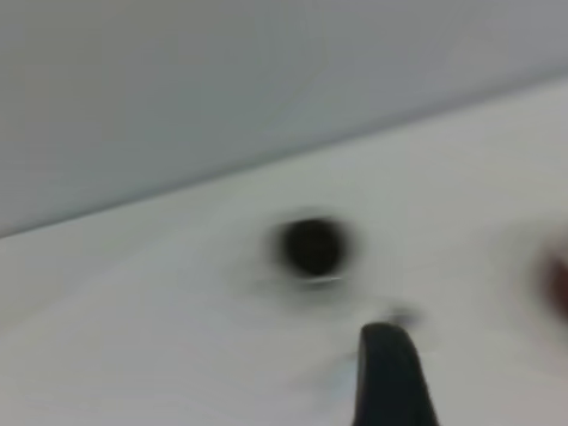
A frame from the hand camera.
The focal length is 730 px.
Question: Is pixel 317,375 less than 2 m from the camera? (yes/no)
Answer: Yes.

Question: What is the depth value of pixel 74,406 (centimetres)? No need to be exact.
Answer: 71 cm.

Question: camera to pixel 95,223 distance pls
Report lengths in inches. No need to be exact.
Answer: 33 in.

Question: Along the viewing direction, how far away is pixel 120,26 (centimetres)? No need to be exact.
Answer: 64 cm.

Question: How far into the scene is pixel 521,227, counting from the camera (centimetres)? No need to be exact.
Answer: 78 cm.

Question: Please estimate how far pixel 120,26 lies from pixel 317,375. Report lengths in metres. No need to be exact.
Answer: 0.37 m.

